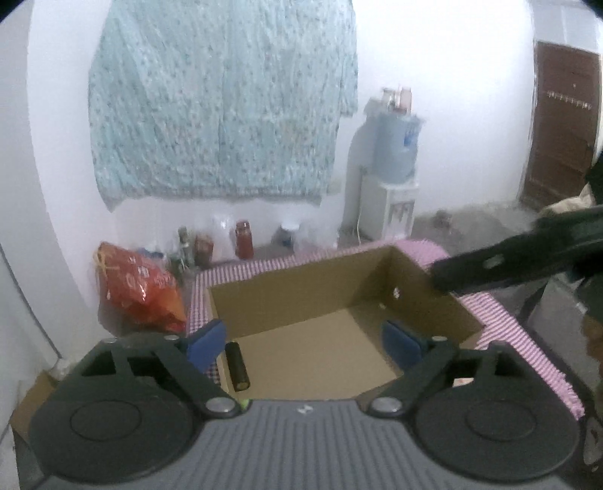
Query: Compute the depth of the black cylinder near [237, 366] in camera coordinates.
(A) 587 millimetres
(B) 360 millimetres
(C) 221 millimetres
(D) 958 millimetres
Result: (B) 360 millimetres
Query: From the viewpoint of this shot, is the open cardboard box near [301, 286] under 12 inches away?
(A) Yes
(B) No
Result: (B) No
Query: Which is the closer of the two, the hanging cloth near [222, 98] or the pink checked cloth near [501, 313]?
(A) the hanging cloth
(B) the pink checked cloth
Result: (B) the pink checked cloth
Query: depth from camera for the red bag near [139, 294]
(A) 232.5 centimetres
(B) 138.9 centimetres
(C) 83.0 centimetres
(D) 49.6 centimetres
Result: (C) 83.0 centimetres
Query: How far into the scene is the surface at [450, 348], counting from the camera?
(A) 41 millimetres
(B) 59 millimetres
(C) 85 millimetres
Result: (C) 85 millimetres
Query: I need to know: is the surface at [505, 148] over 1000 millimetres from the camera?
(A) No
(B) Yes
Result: (B) Yes
